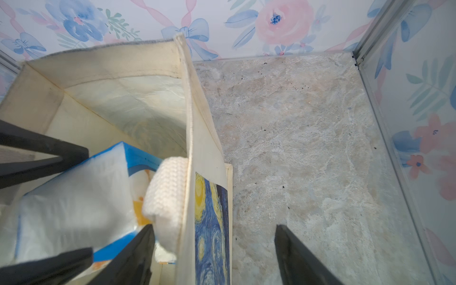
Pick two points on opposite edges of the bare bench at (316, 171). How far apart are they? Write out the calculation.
True size ≈ 33.3 cm
Edges: (233, 187), (388, 159)
Size in pixels = √((388 - 233)² + (187 - 159)²) = 158 px
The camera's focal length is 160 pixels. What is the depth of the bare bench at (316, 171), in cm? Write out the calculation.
Depth = focal length · true size / size in pixels = 160 · 33.3 / 158 = 33.7 cm
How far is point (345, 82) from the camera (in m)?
0.423
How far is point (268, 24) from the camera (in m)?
0.434
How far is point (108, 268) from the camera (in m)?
0.063
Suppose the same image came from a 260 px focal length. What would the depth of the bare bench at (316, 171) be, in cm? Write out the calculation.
Depth = focal length · true size / size in pixels = 260 · 33.3 / 158 = 54.8 cm
